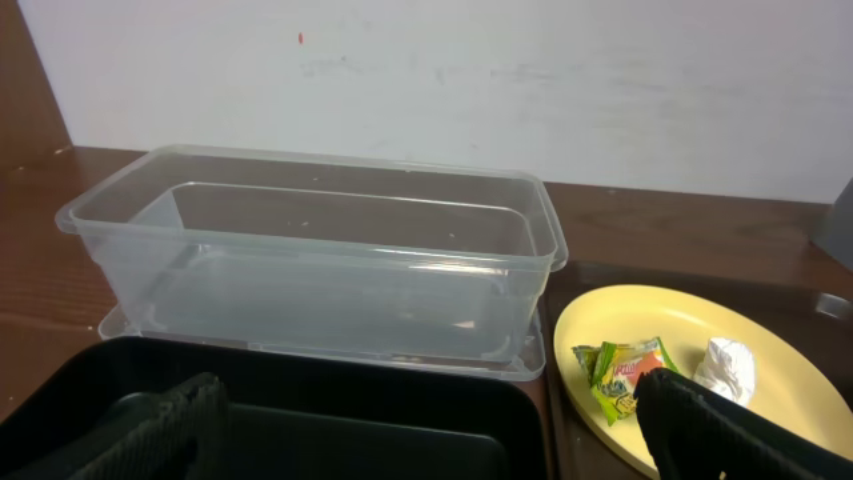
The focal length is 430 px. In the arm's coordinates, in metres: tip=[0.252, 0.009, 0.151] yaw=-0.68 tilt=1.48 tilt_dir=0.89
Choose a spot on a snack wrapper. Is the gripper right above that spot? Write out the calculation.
Snack wrapper: pixel (627, 360)
Where the gripper would land: below the image
Error right in the image ≈ 0.139 m
Error up in the image ≈ 0.135 m
Image right, in the arm's axes = (cos(yaw), sin(yaw)) = (cos(-0.68), sin(-0.68)) = (0.778, -0.629)
Image up, in the arm's axes = (-sin(yaw), cos(yaw)) = (0.629, 0.778)
Move = error right × image right + error up × image up = 0.139 × (0.778, -0.629) + 0.135 × (0.629, 0.778) = (0.193, 0.018) m
Target = tip + move = (0.252, 0.009) + (0.193, 0.018) = (0.445, 0.027) m
Distance to move = √(0.193² + 0.018²) = 0.194 m
Lined up (within 0.02 m)? 0.194 ≥ 0.02, so no
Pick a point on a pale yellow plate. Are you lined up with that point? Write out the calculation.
Pale yellow plate: pixel (623, 314)
Where the gripper would land: below the image
Error right in the image ≈ 0.173 m
Error up in the image ≈ 0.212 m
Image right, in the arm's axes = (cos(yaw), sin(yaw)) = (cos(-0.68), sin(-0.68)) = (0.778, -0.629)
Image up, in the arm's axes = (-sin(yaw), cos(yaw)) = (0.629, 0.778)
Move = error right × image right + error up × image up = 0.173 × (0.778, -0.629) + 0.212 × (0.629, 0.778) = (0.268, 0.056) m
Target = tip + move = (0.252, 0.009) + (0.268, 0.056) = (0.520, 0.065) m
Distance to move = √(0.268² + 0.056²) = 0.274 m
Lined up (within 0.02 m)? 0.274 ≥ 0.02, so no
